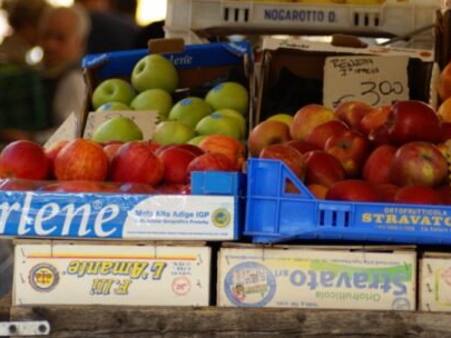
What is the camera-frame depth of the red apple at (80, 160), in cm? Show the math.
Edges: (53, 160), (108, 160)
Physical size parallel to the image plane ~ 8.5 cm
Apparent size = 108 - 53 = 55 px
Focal length ~ 3590 px
Distance = focal length * physical size / apparent size = 3590 * 8.5 / 55 = 554.8 cm
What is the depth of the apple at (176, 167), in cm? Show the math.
Edges: (176, 145), (176, 184)
Physical size parallel to the image plane ~ 6.0 cm
Apparent size = 184 - 145 = 39 px
Distance = focal length * physical size / apparent size = 3590 * 6.0 / 39 = 552.3 cm
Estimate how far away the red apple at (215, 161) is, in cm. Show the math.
Edges: (187, 167), (236, 165)
Physical size parallel to the image plane ~ 7.5 cm
Apparent size = sqrt((236 - 187)**2 + (167 - 165)**2) = 49 px
Distance = focal length * physical size / apparent size = 3590 * 7.5 / 49 = 549.5 cm
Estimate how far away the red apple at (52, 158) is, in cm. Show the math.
Edges: (66, 140), (51, 177)
Physical size parallel to the image plane ~ 6.3 cm
Apparent size = sqrt((66 - 51)**2 + (177 - 140)**2) = 40 px
Distance = focal length * physical size / apparent size = 3590 * 6.3 / 40 = 565.4 cm
